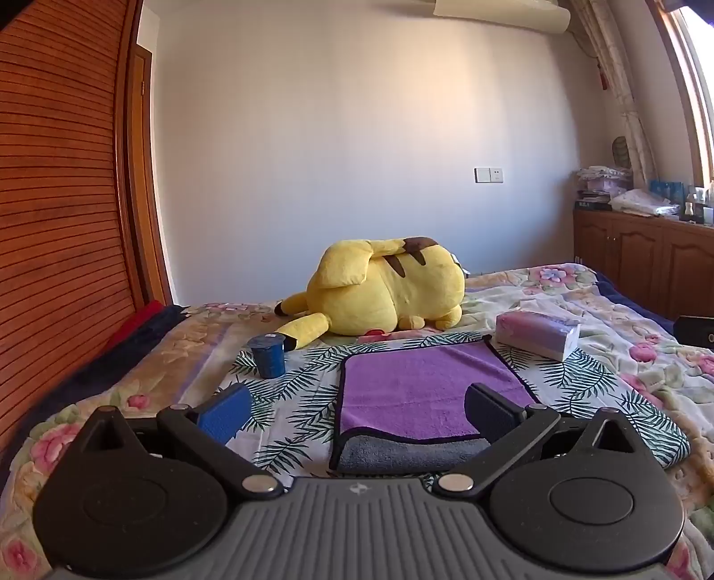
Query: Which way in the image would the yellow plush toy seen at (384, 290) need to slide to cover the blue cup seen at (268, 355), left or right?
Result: left
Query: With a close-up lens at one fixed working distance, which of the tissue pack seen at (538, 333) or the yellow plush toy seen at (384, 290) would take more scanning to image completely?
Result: the yellow plush toy
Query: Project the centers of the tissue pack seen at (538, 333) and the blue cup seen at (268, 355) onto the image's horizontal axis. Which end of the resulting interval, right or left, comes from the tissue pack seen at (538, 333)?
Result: right
